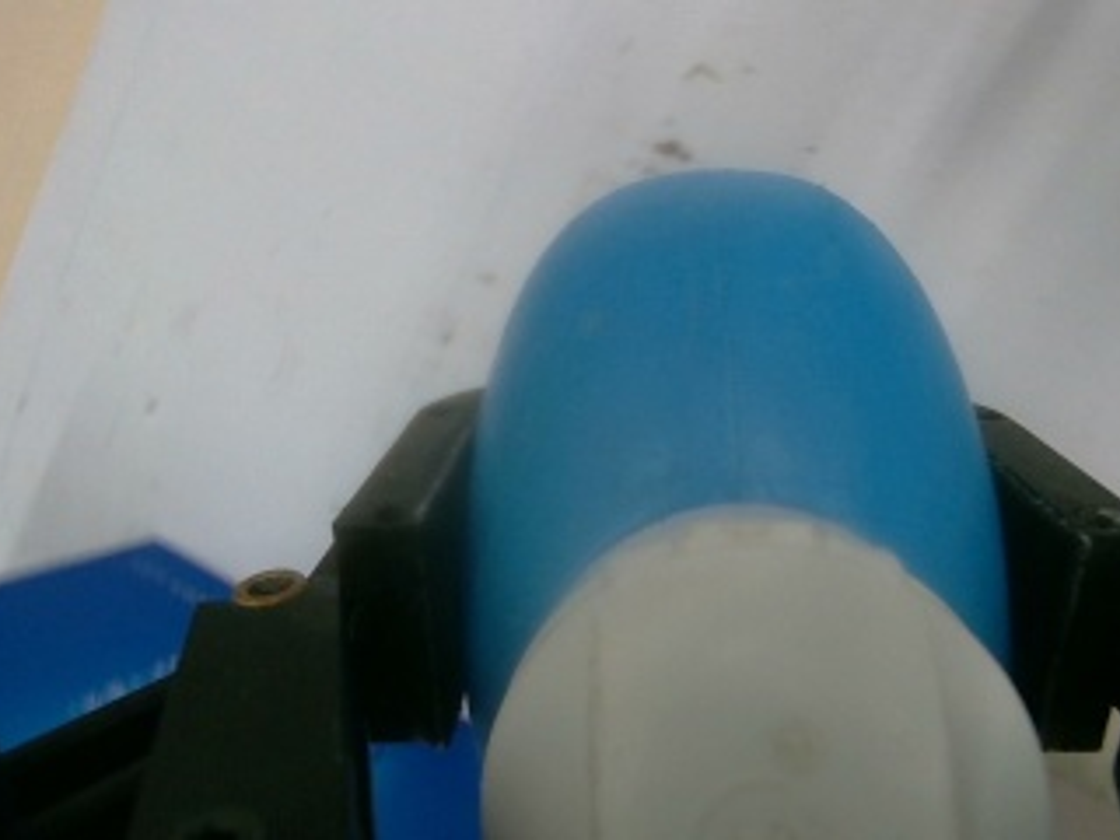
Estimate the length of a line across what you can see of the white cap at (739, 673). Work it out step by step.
Real size ~ 3.9 cm
Edges: (516, 673), (1002, 673)
Size in pixels = 1002 - 516 = 486 px
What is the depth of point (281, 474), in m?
0.347
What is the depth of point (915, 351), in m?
0.084
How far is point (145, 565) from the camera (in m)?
0.330
